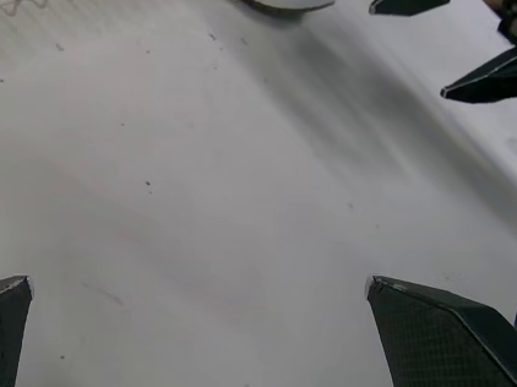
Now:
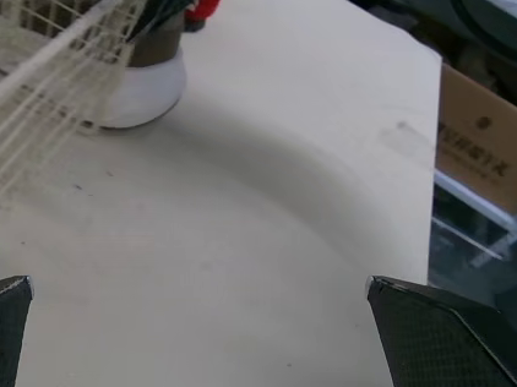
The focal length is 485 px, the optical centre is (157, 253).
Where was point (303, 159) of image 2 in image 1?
[429, 121]
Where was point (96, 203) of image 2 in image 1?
[224, 57]
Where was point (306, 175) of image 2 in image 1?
[430, 135]
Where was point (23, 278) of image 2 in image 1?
on the gripper
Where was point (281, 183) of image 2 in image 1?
[404, 128]
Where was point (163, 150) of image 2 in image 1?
[299, 47]
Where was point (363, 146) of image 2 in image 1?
[490, 140]
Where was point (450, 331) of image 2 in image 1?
on the gripper
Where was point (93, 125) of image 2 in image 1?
out of view
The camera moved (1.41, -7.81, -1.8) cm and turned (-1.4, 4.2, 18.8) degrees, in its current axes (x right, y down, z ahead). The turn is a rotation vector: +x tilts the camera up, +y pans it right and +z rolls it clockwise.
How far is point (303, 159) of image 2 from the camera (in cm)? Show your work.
Match in image 1: (429, 121)
Lens distortion: small
Without the rotation = (429, 121) rotated by (1.4, -4.2, -18.8) degrees = (330, 40)
Disparity in y = 40 - 159 = -119 px
Pixels from centre = 40 - 253 = -213 px
Depth = (focal length * move down - pixels from centre * move ahead) / disparity = (485 * (-7.81) - (-213) * (-1.8)) / (-119) = (-3787.85 - 383.4) / (-119) = -4171.25 / (-119) = 35.1 cm
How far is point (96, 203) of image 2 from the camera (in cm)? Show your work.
Match in image 1: (224, 57)
Lens distortion: small
Without the rotation = (224, 57) rotated by (1.4, -4.2, -18.8) degrees = (120, 38)
Disparity in y = 38 - 203 = -165 px
Pixels from centre = 38 - 253 = -215 px
Depth = (focal length * move down - pixels from centre * move ahead) / disparity = (485 * (-7.81) - (-215) * (-1.8)) / (-165) = (-3787.85 - 387) / (-165) = -4174.85 / (-165) = 25.3 cm
